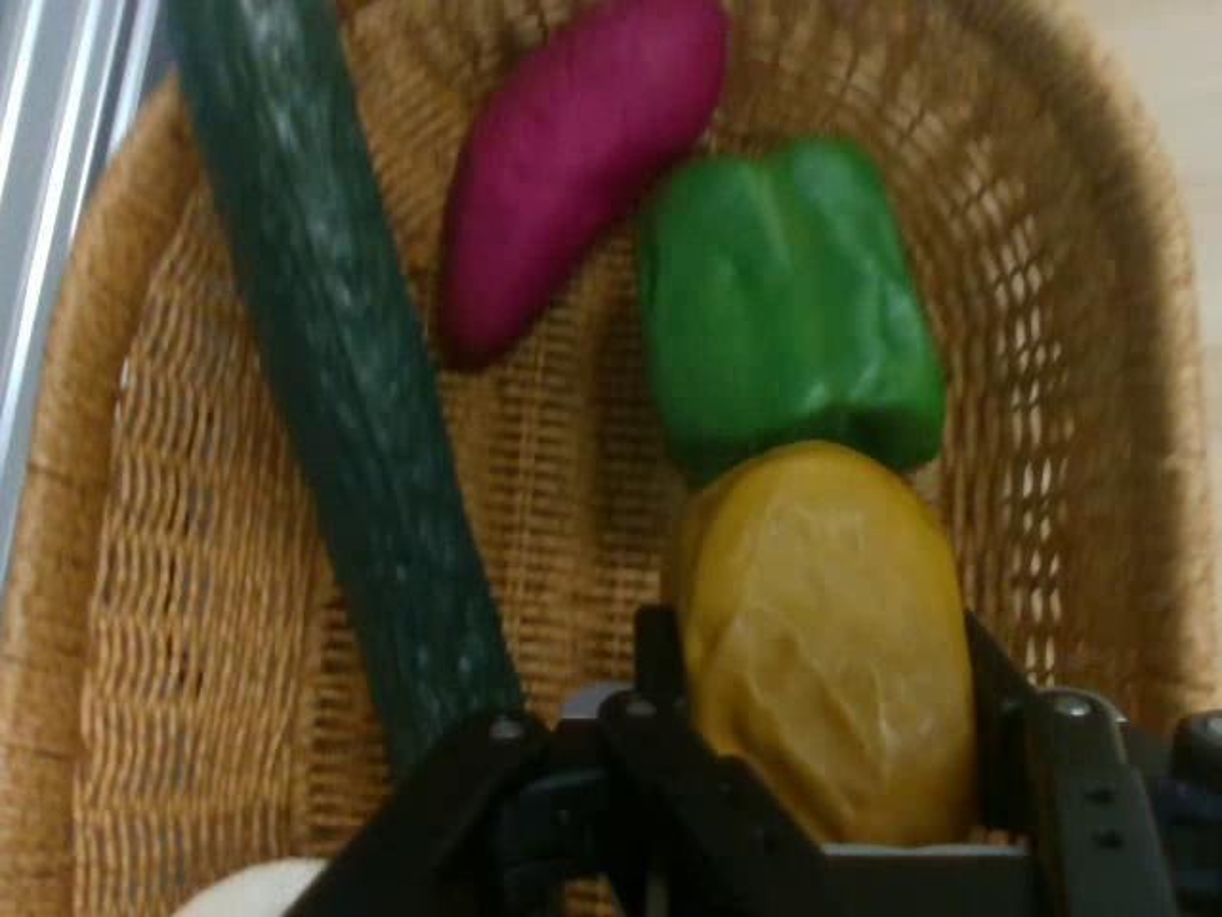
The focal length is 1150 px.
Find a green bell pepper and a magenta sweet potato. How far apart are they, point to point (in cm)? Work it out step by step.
Green bell pepper: pixel (783, 308), depth ≈ 24.8 cm
Magenta sweet potato: pixel (573, 165), depth ≈ 29.1 cm
Difference in the image plane ≈ 6.2 cm
Depth difference = 29.1 - 24.8 = 4.3 cm
Distance = √(difference in the image plane² + depth difference²) = √(6.2² + 4.3²) = 7.5 cm
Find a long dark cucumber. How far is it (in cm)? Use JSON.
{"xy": [335, 381], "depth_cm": 24.4}
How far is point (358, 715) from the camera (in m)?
0.32
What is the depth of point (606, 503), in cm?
32.2
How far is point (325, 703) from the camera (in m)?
0.32
